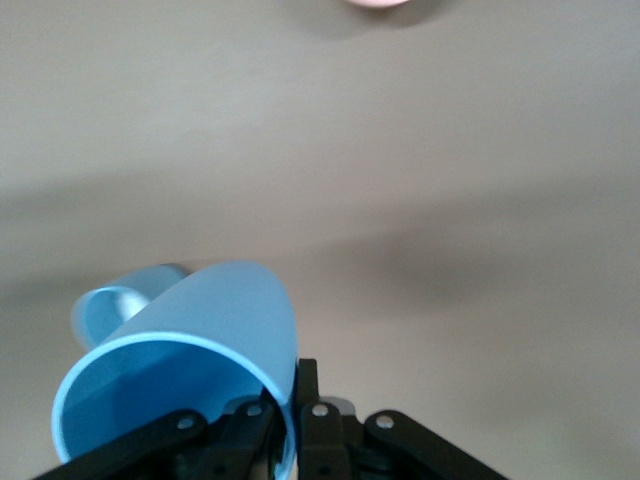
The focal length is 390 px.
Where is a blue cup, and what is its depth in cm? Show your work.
Position in the image: (214, 334)
Edge pixels: (85, 355), (294, 373)
Apparent size = √((294 − 85)² + (373 − 355)²) = 210 px
Real size ≈ 7.0 cm
Distance = focal length × real size ÷ apparent size = 390 × 7.0 ÷ 210 = 13.0 cm
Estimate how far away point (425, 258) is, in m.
0.434
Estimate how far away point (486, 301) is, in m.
0.443
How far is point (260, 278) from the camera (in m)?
0.230
